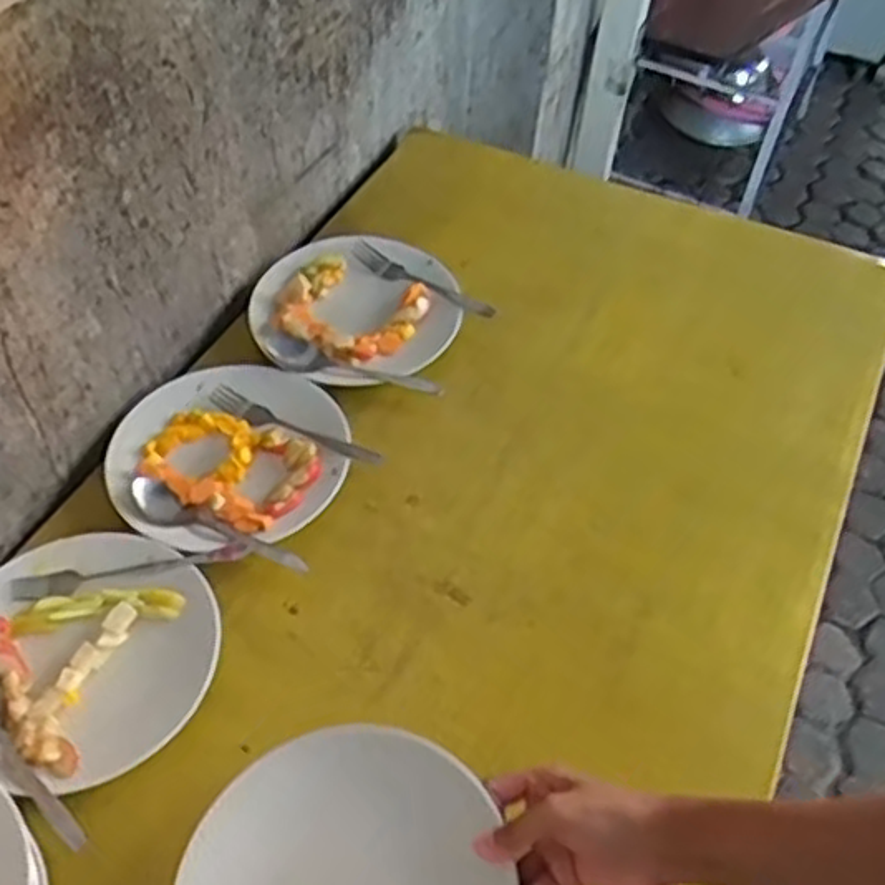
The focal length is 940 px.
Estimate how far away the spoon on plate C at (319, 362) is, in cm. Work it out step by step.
Edges: (275, 354), (440, 387)
Physical size ≈ 15.6 cm
Size in pixels = √((440 - 275)² + (387 - 354)²) = 168 px
Distance = focal length × physical size / size in pixels = 940 × 15.6 / 168 = 87.3 cm
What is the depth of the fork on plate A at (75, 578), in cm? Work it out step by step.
Edges: (4, 592), (246, 552)
Physical size ≈ 19.1 cm
Size in pixels = √((246 - 4)² + (592 - 552)²) = 245 px
Distance = focal length × physical size / size in pixels = 940 × 19.1 / 245 = 73.3 cm
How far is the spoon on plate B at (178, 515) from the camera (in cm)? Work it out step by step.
Edges: (133, 480), (305, 572)
Physical size ≈ 15.7 cm
Size in pixels = √((305 - 133)² + (572 - 480)²) = 195 px
Distance = focal length × physical size / size in pixels = 940 × 15.7 / 195 = 75.7 cm
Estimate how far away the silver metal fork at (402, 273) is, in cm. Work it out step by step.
Edges: (354, 245), (491, 317)
Physical size ≈ 15.7 cm
Size in pixels = √((491 - 354)² + (317 - 245)²) = 155 px
Distance = focal length × physical size / size in pixels = 940 × 15.7 / 155 = 95.2 cm
